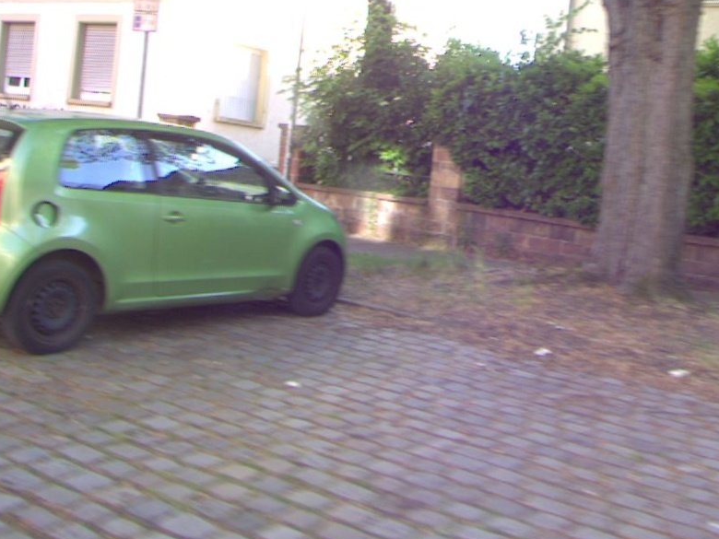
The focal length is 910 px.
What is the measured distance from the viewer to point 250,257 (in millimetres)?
7073

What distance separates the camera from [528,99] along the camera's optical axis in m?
12.8

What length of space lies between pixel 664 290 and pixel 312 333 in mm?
3262

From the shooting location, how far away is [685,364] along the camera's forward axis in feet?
21.9

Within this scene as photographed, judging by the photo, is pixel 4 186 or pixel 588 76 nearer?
pixel 4 186

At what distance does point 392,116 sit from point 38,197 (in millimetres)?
9016

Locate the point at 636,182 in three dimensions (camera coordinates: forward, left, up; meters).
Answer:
(8.28, -2.61, 0.78)

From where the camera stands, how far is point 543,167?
41.7 ft

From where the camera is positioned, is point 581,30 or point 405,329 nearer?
point 405,329

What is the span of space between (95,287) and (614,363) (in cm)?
371

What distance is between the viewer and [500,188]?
1320cm

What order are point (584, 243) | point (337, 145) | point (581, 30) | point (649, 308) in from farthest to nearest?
point (581, 30), point (337, 145), point (584, 243), point (649, 308)

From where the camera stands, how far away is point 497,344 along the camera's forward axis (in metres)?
7.25

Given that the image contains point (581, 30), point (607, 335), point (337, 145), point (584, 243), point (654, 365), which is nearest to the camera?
point (654, 365)

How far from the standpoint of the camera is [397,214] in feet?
47.3

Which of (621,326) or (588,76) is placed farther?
(588,76)

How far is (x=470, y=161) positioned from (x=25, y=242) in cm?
878

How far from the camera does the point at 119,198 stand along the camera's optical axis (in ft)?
20.2

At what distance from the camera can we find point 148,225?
6327 millimetres

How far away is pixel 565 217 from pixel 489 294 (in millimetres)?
4793

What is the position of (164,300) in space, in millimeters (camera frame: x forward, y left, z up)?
(6521, 1319, -198)

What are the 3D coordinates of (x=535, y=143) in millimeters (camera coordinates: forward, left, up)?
(12616, -2492, 1719)

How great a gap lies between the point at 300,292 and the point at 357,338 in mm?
695
